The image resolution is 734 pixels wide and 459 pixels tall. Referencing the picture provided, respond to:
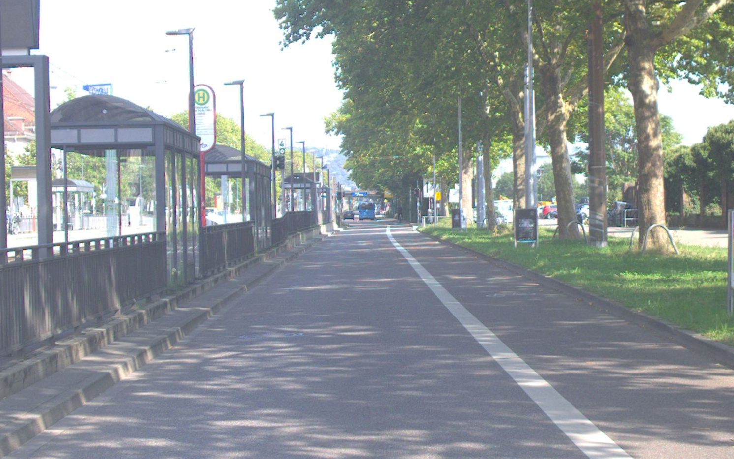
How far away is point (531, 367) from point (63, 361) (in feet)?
13.7

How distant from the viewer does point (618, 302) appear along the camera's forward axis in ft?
74.2

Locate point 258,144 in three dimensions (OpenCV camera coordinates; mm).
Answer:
(-2857, -2237, 44608)

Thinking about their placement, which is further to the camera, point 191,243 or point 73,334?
point 191,243

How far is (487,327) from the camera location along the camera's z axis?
19742 millimetres

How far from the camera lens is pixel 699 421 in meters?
11.3

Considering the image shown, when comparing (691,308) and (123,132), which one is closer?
(691,308)

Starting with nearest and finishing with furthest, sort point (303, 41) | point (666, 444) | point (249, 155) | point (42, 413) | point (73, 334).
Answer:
1. point (666, 444)
2. point (42, 413)
3. point (73, 334)
4. point (303, 41)
5. point (249, 155)

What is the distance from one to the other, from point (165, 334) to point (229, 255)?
536 inches

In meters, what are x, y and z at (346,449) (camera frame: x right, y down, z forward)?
(-0.13, 1.35, 10.44)

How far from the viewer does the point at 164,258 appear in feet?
75.4

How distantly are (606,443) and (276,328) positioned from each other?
11.0 m

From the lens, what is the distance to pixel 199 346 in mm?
19150

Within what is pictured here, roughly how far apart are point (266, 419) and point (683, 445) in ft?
10.3

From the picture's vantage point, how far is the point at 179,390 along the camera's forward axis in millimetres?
14317

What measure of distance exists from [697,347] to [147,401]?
5.83 metres

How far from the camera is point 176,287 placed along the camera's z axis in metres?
24.4

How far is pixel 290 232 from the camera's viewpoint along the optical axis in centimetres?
5473

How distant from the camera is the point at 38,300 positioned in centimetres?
1451

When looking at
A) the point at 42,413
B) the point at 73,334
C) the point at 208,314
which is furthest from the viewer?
the point at 208,314

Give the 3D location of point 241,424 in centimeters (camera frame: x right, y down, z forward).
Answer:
(-90, 138, 1202)

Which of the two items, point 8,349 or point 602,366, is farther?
point 602,366

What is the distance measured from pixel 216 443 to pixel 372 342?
25.1 feet
